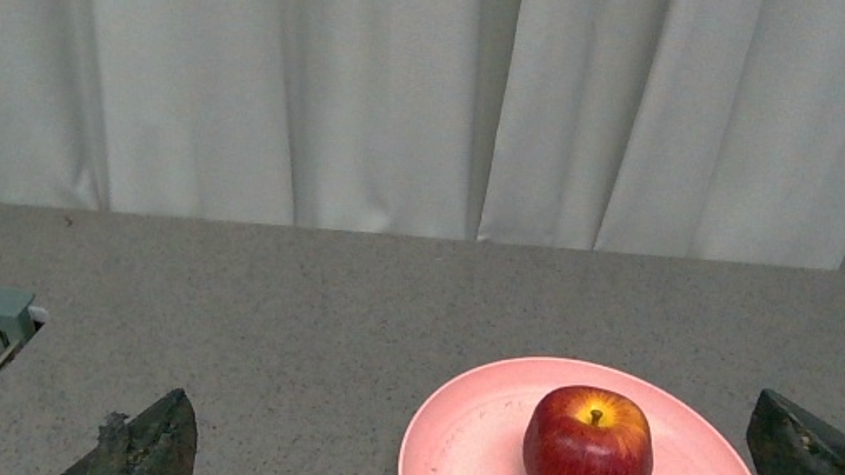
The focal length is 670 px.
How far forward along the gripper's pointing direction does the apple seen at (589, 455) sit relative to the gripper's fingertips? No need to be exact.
About 20cm
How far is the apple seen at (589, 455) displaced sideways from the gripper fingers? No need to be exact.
9cm right
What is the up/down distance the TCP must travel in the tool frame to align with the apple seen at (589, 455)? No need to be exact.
20cm down
